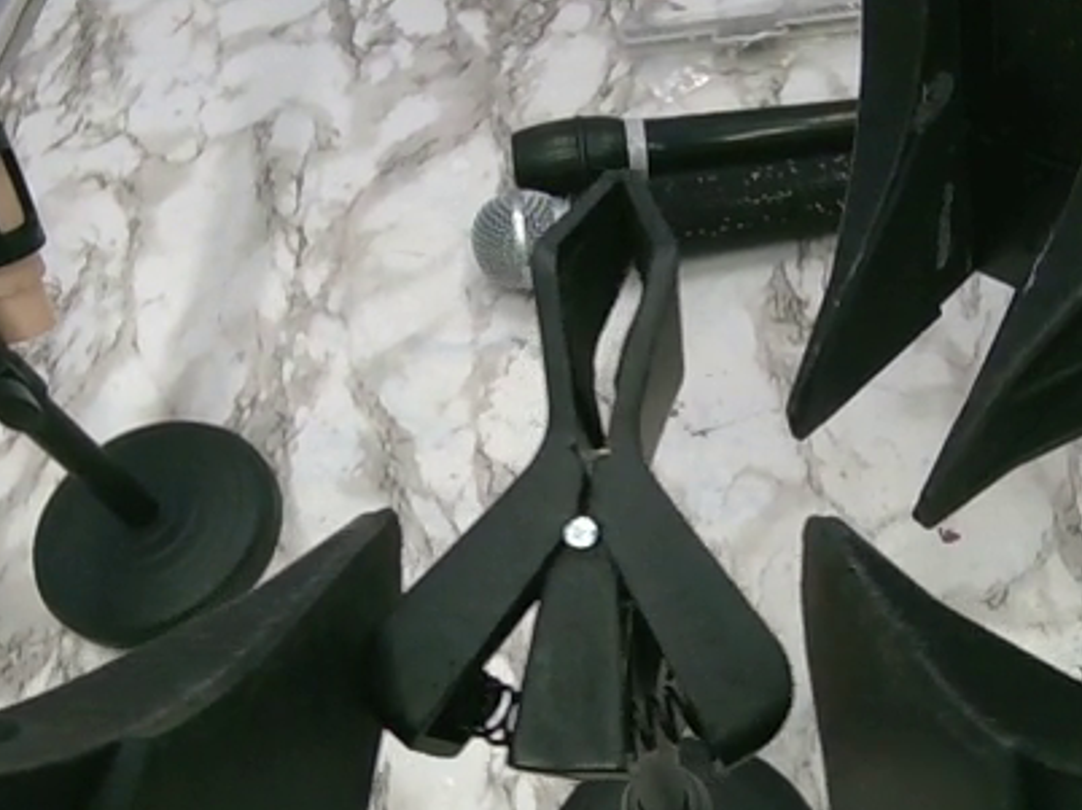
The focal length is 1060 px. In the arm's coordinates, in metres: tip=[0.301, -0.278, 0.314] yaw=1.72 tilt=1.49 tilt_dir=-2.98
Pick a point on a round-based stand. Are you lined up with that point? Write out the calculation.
Round-based stand: pixel (117, 582)
Going straight down, the gripper lands at: (601, 542)
Error right in the image ≈ -0.259 m
Error up in the image ≈ 0.131 m, after correcting for the viewing angle (in raw pixels, the point is below the landing spot)
Image right, in the arm's axes = (cos(yaw), sin(yaw)) = (cos(1.72), sin(1.72)) = (-0.149, 0.989)
Image up, in the arm's axes = (-sin(yaw), cos(yaw)) = (-0.989, -0.149)
Move = error right × image right + error up × image up = -0.259 × (-0.149, 0.989) + 0.131 × (-0.989, -0.149) = (-0.091, -0.276) m
Target = tip + move = (0.301, -0.278) + (-0.091, -0.276) = (0.210, -0.554) m
Distance to move = √((-0.091)² + (-0.276)²) = 0.291 m
Lined up (within 0.02 m)? 0.291 ≥ 0.02, so no
